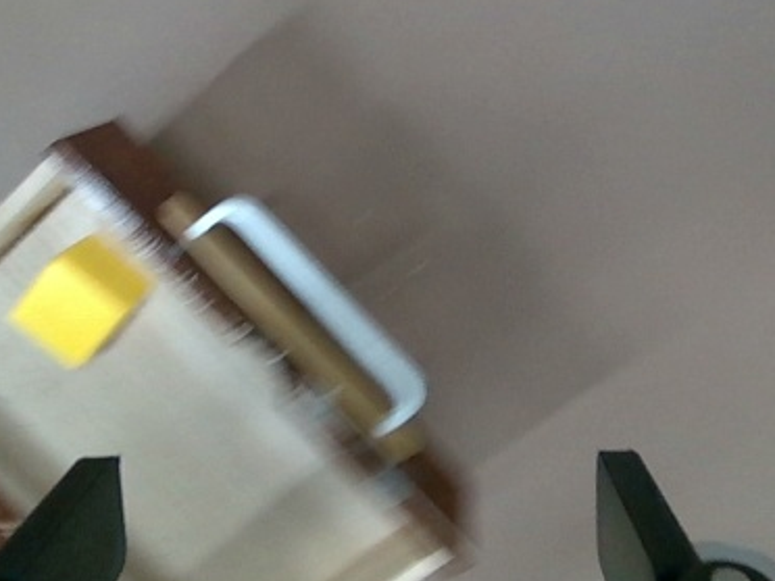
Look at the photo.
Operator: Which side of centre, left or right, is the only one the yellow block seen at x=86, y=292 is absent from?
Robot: Right.
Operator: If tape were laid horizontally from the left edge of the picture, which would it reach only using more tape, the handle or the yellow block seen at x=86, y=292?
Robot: The handle.
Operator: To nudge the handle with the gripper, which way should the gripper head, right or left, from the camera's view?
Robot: Left.
